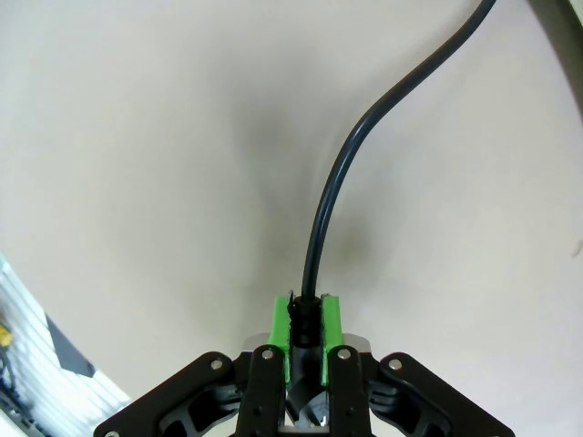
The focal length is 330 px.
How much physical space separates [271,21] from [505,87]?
0.134 m

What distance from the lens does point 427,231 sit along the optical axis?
0.176 m

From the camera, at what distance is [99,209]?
0.562 ft

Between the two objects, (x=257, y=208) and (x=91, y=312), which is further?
(x=91, y=312)

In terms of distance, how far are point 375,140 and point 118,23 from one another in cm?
15.4

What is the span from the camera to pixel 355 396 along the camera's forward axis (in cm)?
8.2

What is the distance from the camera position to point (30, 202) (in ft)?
0.555

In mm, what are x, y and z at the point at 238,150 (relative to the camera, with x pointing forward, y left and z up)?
(162, 27, 38)

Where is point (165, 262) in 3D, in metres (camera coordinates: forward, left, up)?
(0.181, 0.073, -0.021)

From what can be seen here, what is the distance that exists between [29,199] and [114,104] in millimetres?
92

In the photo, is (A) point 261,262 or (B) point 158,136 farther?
(A) point 261,262

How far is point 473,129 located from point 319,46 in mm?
94

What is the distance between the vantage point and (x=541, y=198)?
16.9 centimetres

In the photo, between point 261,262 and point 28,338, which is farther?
point 28,338

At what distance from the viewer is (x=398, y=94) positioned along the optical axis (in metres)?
0.140

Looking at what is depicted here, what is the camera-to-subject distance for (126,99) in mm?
153

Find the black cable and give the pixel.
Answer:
(337, 182)

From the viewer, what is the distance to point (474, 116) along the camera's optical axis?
155 millimetres
